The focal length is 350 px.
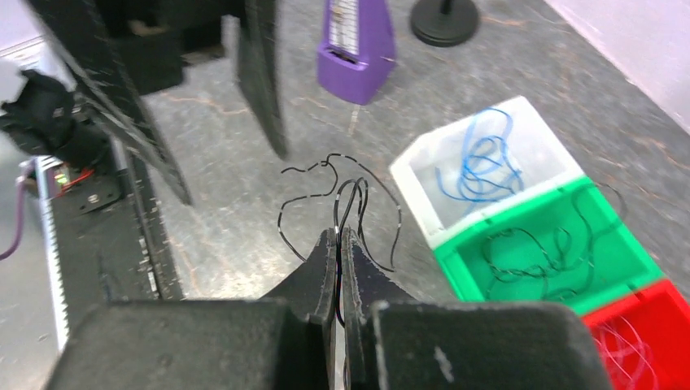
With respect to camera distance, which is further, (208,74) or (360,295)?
(208,74)

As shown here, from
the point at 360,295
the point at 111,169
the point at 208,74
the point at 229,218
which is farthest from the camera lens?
the point at 208,74

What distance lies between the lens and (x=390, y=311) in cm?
3.3

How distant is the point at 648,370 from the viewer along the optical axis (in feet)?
1.20

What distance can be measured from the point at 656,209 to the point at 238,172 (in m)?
0.56

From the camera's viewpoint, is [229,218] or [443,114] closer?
[229,218]

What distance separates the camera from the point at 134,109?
0.575 ft

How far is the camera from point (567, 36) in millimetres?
558

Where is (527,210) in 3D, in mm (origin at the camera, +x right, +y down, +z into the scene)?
(196, 16, 372)

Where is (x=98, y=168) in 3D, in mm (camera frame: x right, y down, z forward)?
(-364, -40, 520)

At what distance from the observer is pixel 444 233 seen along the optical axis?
0.40m

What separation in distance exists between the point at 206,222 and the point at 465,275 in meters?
0.34

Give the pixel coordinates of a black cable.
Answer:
(338, 213)

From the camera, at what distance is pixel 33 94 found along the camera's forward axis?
412mm

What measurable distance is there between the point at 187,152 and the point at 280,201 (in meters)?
0.17

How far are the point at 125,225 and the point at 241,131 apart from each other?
211 millimetres

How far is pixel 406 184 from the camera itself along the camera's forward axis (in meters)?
0.44

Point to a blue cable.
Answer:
(480, 166)

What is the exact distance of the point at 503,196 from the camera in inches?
18.08
